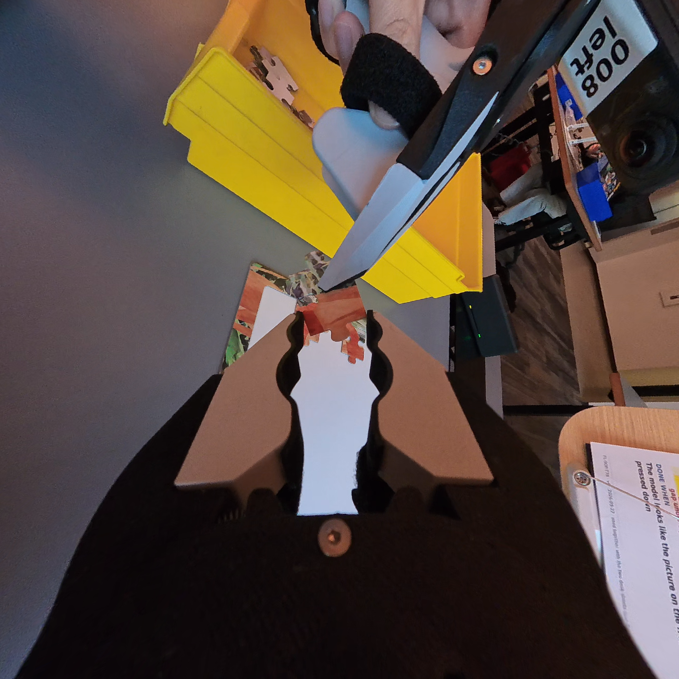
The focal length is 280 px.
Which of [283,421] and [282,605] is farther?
[283,421]

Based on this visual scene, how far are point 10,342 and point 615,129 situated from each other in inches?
12.49

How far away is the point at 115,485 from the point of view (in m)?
0.062

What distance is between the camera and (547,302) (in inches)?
138.18

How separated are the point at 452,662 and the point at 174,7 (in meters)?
0.417

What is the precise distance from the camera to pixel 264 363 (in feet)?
0.323

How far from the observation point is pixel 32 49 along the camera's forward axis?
17.6cm

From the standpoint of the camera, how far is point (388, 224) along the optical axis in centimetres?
12.4

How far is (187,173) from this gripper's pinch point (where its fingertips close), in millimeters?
182

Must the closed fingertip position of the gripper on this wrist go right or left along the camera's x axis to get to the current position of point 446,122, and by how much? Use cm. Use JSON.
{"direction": "right", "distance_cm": 4.1}

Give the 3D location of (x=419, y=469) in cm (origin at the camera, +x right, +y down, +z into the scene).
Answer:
(1.8, 3.0, 6.5)

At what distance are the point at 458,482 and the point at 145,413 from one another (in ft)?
0.621

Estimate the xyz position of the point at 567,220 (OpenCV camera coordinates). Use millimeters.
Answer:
(1541, -806, 1923)

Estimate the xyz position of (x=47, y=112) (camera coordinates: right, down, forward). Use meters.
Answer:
(-0.180, -0.140, 0.176)

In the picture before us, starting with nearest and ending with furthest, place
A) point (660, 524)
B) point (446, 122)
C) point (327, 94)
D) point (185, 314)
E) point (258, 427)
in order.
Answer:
point (258, 427), point (446, 122), point (185, 314), point (660, 524), point (327, 94)

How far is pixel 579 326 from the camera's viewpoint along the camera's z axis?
4.352 m

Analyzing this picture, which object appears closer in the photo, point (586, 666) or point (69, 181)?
point (586, 666)

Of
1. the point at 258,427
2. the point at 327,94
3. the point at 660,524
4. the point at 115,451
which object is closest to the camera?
the point at 258,427

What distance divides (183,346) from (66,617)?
0.174 metres

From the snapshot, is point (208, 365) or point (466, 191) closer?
point (208, 365)

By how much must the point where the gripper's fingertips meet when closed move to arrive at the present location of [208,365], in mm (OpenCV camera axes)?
(-94, 32, 55)

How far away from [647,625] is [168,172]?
51.4 cm

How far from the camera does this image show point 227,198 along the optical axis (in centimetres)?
24.3

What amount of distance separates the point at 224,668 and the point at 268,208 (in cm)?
27.4

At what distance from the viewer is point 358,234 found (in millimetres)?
127

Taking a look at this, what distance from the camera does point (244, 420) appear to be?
78mm

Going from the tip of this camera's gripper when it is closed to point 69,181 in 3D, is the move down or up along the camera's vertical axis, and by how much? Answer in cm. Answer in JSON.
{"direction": "up", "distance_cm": 8.5}
